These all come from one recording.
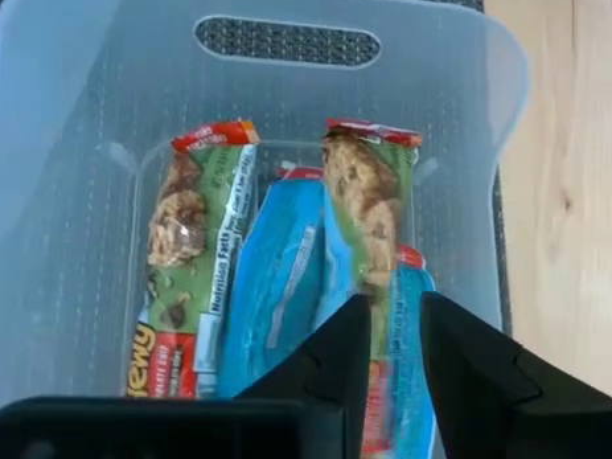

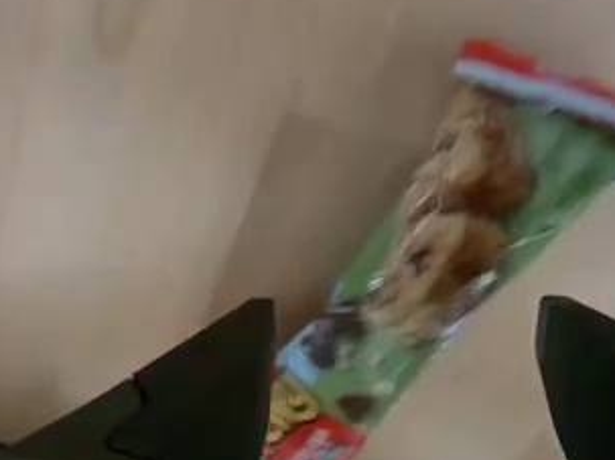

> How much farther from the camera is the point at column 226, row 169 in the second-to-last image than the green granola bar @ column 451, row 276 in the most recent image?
3.1cm
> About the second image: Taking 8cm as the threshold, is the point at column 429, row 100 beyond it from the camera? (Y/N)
Y
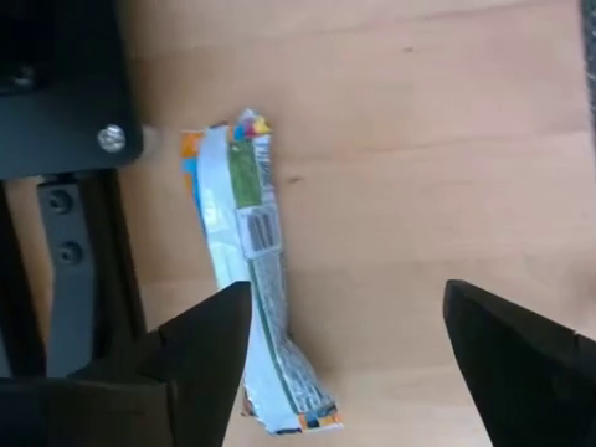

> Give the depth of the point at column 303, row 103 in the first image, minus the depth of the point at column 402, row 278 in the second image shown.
7.4cm
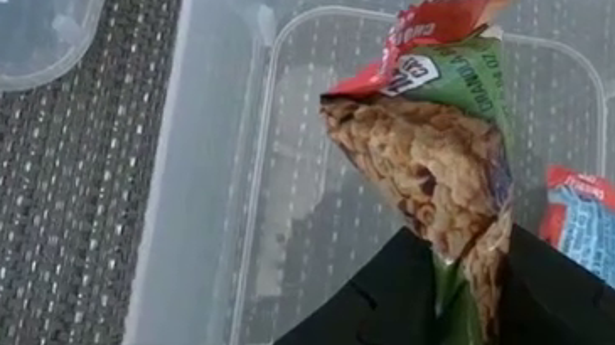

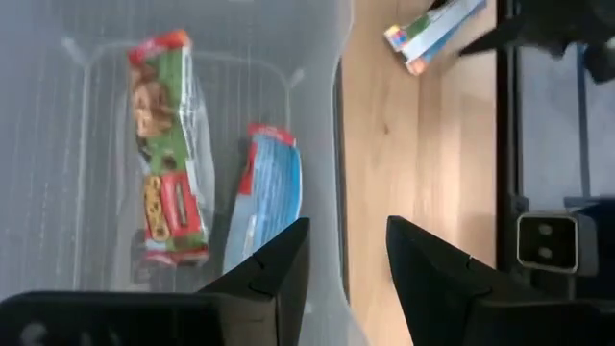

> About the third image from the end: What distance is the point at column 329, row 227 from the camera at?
17.0cm
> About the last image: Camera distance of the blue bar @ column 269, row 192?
17.6cm
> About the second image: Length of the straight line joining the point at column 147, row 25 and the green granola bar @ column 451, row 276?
7.4cm
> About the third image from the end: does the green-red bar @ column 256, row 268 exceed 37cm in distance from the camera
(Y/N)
N
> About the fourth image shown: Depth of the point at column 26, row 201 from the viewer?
17.8cm
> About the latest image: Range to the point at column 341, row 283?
21.7cm
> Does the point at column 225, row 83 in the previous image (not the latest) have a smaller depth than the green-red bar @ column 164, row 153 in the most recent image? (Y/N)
N
